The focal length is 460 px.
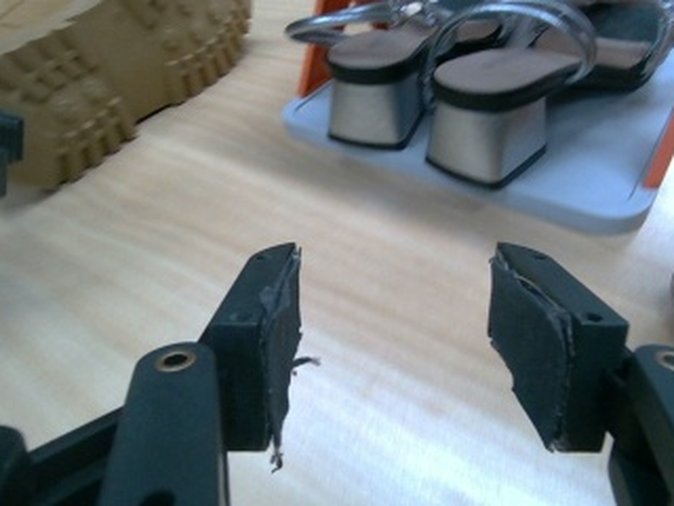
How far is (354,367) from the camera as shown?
7.61 inches

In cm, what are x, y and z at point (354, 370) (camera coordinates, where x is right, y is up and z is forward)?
(0.8, -4.9, 19.3)

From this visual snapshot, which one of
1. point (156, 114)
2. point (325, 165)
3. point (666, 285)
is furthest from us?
point (156, 114)

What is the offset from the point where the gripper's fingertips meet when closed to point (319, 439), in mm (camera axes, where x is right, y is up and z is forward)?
(-20, -65, 63)

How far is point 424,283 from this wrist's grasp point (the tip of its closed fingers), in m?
0.110

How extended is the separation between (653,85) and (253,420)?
33.0cm

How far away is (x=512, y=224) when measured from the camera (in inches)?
9.23

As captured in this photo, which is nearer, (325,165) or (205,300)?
(205,300)

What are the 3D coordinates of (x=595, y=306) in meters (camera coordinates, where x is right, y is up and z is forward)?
(0.043, -0.009, 0.074)

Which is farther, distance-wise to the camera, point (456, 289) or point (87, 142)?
point (87, 142)

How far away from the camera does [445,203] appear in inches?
9.97

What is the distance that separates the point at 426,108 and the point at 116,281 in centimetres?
20.9

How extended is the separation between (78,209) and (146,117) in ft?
0.374

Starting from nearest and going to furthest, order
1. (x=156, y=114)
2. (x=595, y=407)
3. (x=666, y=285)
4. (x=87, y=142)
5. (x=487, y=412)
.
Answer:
(x=595, y=407), (x=487, y=412), (x=666, y=285), (x=87, y=142), (x=156, y=114)

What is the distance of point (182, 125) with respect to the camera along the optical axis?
36.5 cm

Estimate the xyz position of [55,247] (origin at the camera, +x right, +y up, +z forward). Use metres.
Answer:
(-0.170, 0.003, 0.284)

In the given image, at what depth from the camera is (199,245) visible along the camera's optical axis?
0.263 m

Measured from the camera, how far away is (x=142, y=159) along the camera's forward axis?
13.37 inches

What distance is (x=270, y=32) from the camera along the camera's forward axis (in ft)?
1.545

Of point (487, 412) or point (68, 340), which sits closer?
point (487, 412)

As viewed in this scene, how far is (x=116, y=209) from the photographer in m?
0.301

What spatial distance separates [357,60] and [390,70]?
0.78 inches

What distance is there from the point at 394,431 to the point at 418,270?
0.262ft

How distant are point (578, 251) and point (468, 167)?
68mm

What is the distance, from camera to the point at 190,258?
0.257 metres

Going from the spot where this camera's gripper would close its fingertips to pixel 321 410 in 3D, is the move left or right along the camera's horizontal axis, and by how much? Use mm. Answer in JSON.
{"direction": "left", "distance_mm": 20}

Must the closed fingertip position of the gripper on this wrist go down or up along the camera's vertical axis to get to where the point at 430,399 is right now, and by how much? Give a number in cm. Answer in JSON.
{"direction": "down", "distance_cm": 5.1}
